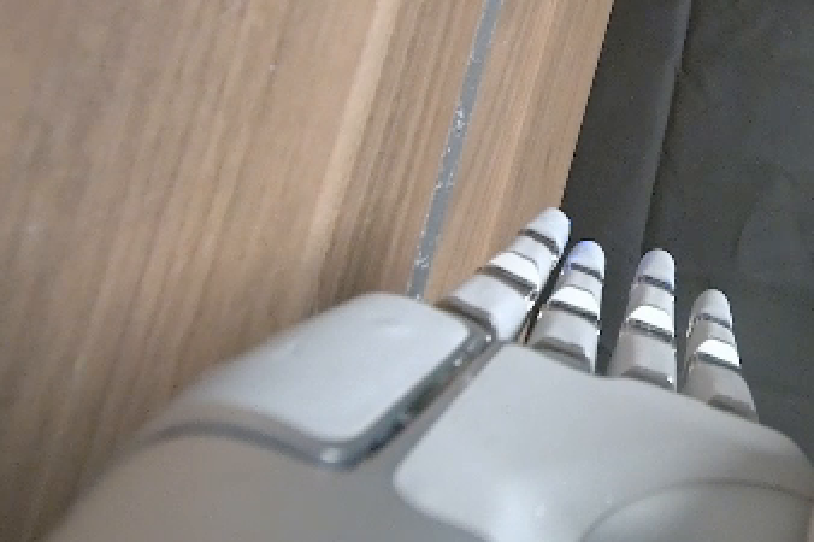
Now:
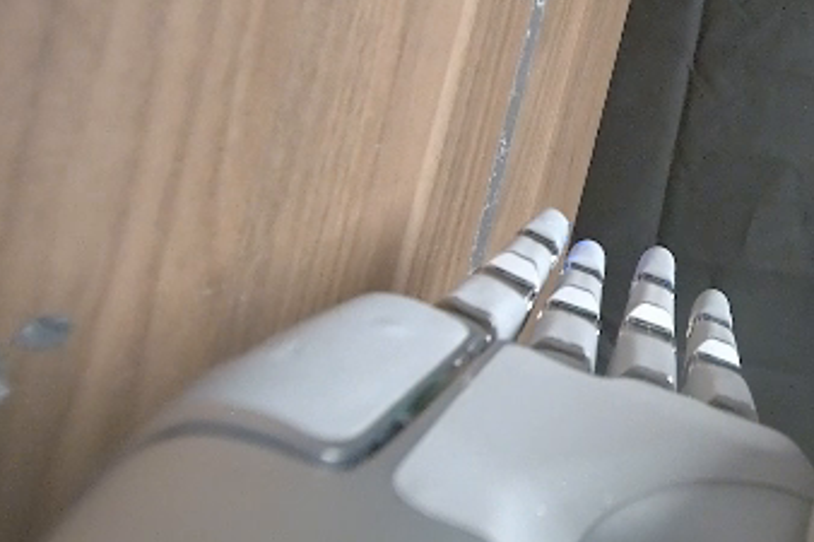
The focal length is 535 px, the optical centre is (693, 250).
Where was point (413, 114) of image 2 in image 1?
[328, 41]
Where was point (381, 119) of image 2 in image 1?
[279, 34]
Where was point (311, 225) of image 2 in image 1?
[164, 148]
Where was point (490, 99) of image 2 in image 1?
[441, 56]
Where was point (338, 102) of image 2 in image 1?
out of view
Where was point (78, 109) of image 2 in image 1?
out of view
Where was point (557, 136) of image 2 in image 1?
[530, 125]
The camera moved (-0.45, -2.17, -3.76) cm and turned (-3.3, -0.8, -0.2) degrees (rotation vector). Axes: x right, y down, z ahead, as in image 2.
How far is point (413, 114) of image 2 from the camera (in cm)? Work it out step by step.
Same point in image 1: (328, 41)
Lens distortion: small, but non-square pixels can throw off triangulation
Depth by eye ≈ 19.8 cm
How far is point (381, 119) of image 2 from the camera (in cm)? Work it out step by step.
Same point in image 1: (279, 34)
Lens distortion: small, but non-square pixels can throw off triangulation
Depth by eye ≈ 18.1 cm
